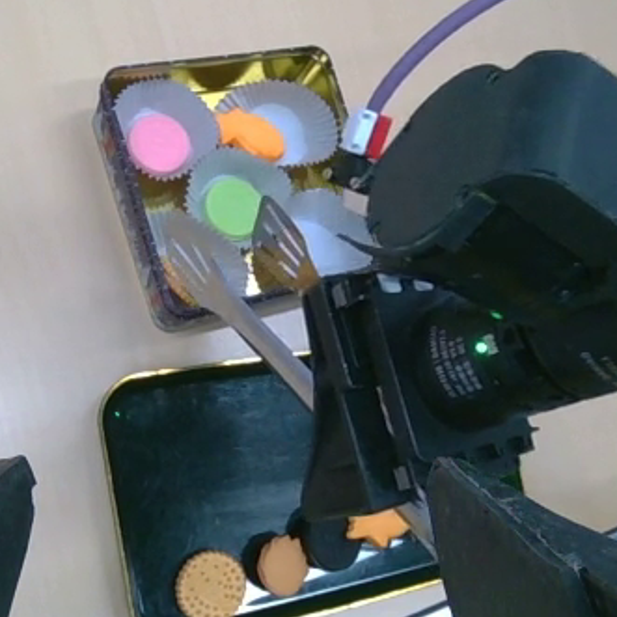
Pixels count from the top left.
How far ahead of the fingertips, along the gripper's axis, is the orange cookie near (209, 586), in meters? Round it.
approx. 0.12 m

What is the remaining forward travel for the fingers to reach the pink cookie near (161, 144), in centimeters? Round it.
approx. 37 cm

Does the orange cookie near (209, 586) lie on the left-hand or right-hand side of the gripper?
left

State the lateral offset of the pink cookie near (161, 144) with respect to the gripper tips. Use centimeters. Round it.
left 6 cm

